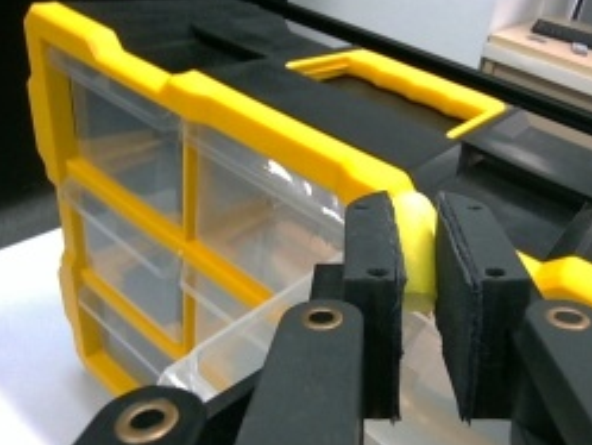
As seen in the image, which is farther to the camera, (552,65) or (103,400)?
(552,65)

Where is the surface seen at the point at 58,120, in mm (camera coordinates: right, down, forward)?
(-150, -66, 352)

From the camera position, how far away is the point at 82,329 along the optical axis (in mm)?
450

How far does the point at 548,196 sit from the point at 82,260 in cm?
34.1

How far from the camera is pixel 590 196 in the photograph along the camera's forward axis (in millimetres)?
195

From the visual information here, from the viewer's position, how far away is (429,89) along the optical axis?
0.296 meters

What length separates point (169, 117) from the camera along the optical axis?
261 millimetres

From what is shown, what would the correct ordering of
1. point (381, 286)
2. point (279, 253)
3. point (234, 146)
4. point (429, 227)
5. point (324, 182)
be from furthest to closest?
point (279, 253), point (234, 146), point (324, 182), point (429, 227), point (381, 286)

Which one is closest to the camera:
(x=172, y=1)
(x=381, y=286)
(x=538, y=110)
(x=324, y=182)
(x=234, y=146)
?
(x=381, y=286)

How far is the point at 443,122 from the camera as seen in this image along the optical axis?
0.285m

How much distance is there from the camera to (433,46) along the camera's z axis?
1.390 meters

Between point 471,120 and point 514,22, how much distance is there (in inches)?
53.76

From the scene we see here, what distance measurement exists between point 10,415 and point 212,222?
28.8 centimetres

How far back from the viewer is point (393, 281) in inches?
3.07

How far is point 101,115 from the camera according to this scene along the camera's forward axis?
329 millimetres

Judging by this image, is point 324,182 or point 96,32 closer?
point 324,182

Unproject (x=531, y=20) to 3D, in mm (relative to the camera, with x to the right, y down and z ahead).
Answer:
(730, -628, 1496)

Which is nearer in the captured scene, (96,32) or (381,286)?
(381,286)

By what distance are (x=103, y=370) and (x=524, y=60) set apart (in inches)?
47.49

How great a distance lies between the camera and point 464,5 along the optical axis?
50.81 inches

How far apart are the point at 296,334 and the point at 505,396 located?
0.121ft

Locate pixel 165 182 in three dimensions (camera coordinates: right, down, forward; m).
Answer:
(-0.072, -0.023, 0.305)

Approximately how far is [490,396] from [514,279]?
2.0cm
